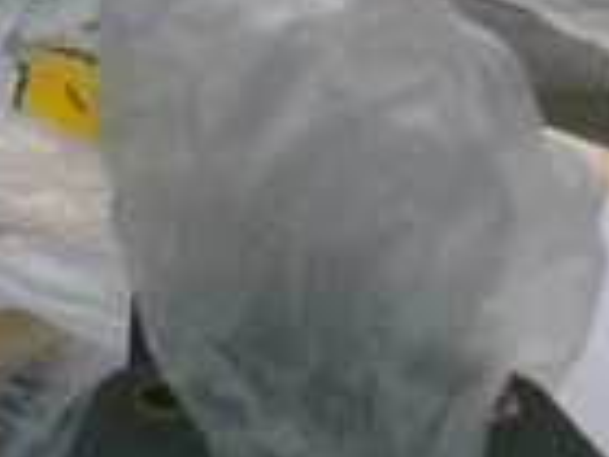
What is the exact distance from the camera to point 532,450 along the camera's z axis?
0.072 m

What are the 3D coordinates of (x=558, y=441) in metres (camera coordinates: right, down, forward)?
(0.018, 0.016, 0.073)

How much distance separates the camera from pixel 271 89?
0.075 meters

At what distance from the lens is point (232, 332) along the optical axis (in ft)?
0.246

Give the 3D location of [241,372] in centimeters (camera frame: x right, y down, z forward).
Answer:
(-0.5, 1.1, 7.4)

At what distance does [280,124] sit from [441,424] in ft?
0.084

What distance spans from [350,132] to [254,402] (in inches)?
0.87

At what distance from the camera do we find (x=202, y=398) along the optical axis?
7.4 cm

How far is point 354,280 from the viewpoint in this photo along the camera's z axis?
7.3 cm

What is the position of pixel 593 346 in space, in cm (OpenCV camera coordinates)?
(11.4, 4.7, 39.9)

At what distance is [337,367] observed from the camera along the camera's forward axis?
0.072m

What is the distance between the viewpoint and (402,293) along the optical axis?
72 mm

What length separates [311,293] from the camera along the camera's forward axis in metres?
0.073

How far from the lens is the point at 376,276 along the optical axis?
0.238ft
